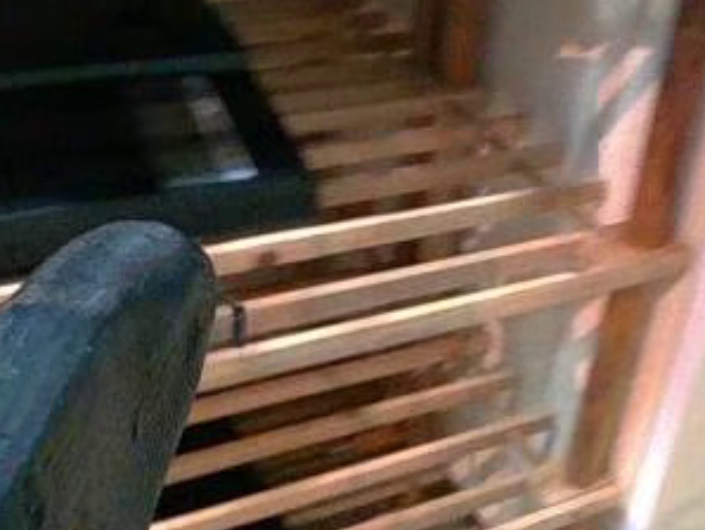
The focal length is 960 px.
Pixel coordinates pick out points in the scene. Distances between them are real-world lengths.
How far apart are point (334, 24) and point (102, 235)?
2.365ft

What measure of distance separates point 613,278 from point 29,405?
0.48 meters

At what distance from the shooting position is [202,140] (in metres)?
0.48

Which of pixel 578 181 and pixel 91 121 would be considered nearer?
pixel 91 121

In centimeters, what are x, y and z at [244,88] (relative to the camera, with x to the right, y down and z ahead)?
(-5.8, -9.7, 52.4)

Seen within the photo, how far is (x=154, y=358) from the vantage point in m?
0.09

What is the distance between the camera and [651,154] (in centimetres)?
50.5

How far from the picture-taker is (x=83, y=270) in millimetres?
83

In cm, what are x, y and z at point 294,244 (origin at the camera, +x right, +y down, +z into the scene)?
(-2.8, -1.1, 48.5)

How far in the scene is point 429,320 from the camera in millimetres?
461

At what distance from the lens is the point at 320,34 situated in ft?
2.54

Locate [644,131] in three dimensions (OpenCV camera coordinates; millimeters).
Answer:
(160, -73, 508)

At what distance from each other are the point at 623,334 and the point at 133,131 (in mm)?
305

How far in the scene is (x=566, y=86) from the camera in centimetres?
57.5

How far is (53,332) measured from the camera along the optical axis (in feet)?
0.24

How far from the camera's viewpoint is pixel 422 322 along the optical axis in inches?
18.04

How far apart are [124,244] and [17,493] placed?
0.03 meters

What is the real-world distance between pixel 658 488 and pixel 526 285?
0.22 metres

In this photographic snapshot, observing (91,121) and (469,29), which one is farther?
(469,29)
